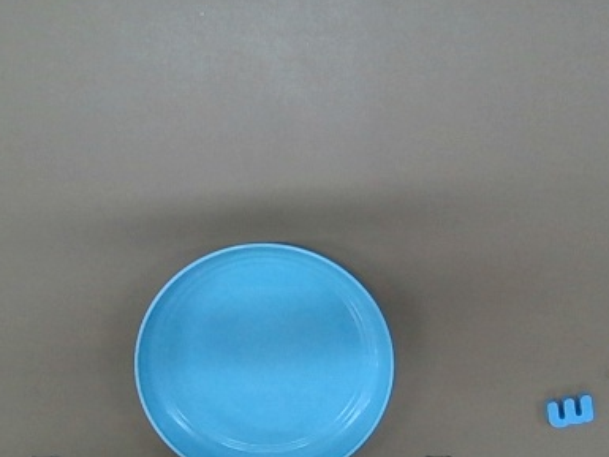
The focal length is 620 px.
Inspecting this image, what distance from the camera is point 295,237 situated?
0.472 metres

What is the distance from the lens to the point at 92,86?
44.6cm

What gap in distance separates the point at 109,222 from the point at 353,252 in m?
0.188

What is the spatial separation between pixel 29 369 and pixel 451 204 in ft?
1.175

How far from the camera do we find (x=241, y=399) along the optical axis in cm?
48.7

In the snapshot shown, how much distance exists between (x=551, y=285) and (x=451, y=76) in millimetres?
181

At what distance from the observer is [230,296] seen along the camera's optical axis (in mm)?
473

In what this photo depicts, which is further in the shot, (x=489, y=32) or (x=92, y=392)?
(x=92, y=392)

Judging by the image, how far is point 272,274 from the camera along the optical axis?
470mm

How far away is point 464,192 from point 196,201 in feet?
0.667

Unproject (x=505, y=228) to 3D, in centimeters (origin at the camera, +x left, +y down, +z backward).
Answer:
(-15.4, 0.0, -47.7)

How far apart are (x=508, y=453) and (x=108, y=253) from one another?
0.364 m

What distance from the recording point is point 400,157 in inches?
18.29

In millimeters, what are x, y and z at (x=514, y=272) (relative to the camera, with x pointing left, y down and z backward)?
(-164, 35, -483)

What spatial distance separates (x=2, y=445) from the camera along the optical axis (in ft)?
1.613

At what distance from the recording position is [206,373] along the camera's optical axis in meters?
0.482

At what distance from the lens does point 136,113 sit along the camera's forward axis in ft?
1.480

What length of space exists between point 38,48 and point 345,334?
31.3 centimetres

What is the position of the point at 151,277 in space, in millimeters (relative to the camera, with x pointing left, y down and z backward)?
(120, 38, -473)

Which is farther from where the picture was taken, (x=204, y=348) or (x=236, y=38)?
(x=204, y=348)
